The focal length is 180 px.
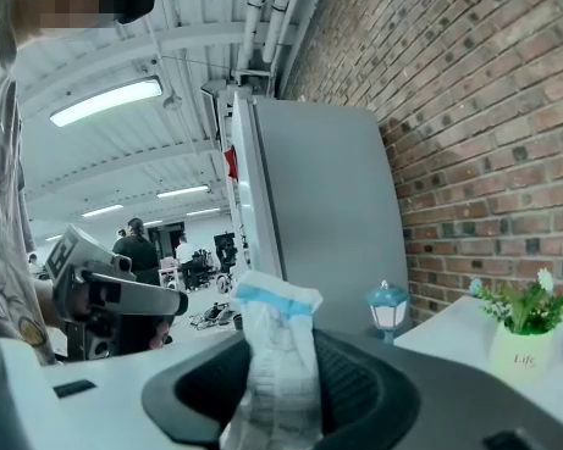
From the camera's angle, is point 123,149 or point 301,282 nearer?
point 301,282

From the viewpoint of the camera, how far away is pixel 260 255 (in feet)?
1.61

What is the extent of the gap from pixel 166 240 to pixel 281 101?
15.077 ft

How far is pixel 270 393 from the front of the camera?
0.07 meters

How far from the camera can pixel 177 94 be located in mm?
1746

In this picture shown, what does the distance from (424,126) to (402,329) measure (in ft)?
2.49

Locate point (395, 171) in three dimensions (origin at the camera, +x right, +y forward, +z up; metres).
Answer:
(0.464, 0.684, 0.227)

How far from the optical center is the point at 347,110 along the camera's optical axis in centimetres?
61.8

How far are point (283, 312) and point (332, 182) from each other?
52.5 centimetres

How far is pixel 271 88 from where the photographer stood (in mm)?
1585

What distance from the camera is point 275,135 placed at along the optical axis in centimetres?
53.3

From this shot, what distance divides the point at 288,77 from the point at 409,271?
1830mm

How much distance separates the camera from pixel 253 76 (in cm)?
150.5

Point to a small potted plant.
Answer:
[523,346]

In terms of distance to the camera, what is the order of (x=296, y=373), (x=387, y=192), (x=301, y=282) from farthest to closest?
(x=387, y=192)
(x=301, y=282)
(x=296, y=373)

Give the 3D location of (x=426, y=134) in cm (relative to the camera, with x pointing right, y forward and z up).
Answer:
(49.3, 51.1, 31.8)

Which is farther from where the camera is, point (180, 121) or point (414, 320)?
point (180, 121)

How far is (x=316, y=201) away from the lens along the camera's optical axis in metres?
0.54
